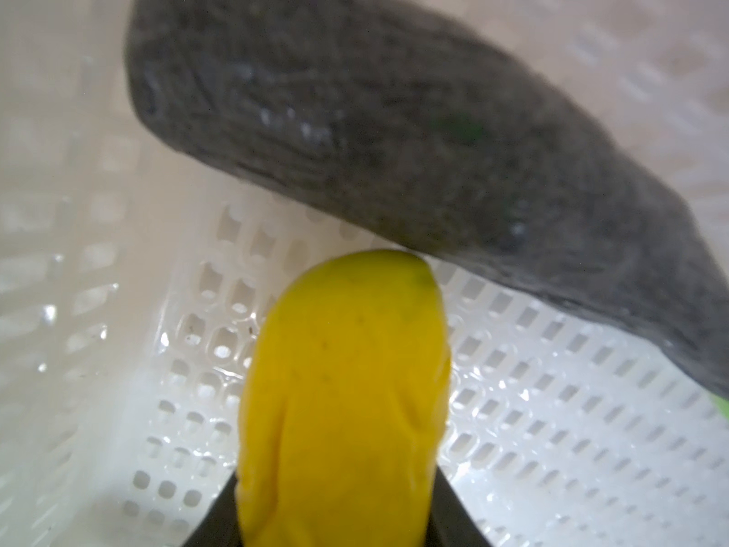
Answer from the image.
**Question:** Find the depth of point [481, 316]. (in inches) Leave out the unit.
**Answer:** 3.6

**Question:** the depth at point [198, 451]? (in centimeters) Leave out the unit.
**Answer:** 9.8

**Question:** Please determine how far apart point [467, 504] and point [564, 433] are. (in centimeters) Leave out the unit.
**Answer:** 4.3

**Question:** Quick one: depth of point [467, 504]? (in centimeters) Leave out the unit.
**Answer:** 11.7

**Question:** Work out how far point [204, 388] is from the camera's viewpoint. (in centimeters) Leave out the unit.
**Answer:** 9.0

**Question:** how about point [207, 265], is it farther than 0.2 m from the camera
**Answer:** no

